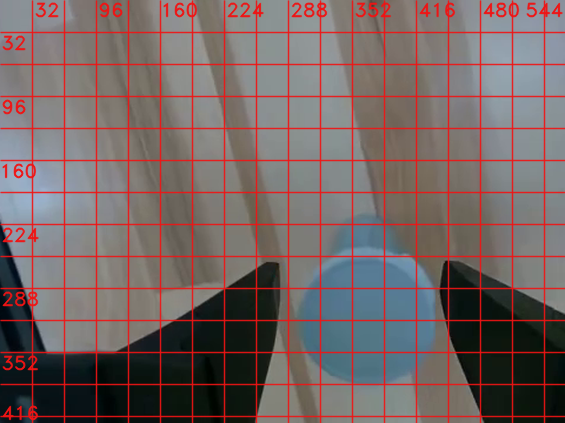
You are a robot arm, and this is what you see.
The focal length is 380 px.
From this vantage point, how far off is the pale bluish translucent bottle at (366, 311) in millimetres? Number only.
71
